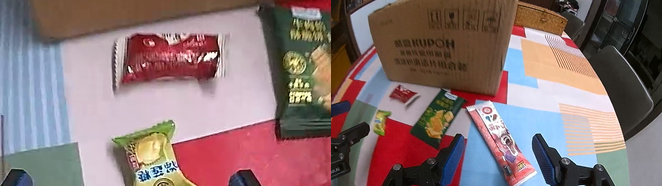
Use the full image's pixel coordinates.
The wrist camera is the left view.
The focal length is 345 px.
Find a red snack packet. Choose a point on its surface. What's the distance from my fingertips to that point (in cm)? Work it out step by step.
Where the fingertips would meet: pixel (129, 176), depth ≈ 13.1 cm
Red snack packet: pixel (167, 57), depth ≈ 17.7 cm
Forward = object depth − fingertip depth = 17.7 − 13.1 = 4.6 cm
Right of the fingertips ≈ 1.9 cm
Down from the fingertips ≈ -4.9 cm
Straight-line distance = √(forward² + right² + down²) = √(4.6² + 1.9² + (-4.9)²) = 7.0 cm
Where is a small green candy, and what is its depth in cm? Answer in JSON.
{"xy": [155, 171], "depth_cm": 14.8}
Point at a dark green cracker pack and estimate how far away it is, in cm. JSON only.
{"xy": [316, 70], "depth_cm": 17.2}
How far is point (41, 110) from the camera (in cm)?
18.5
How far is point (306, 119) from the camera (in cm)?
16.1
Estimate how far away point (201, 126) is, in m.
0.172
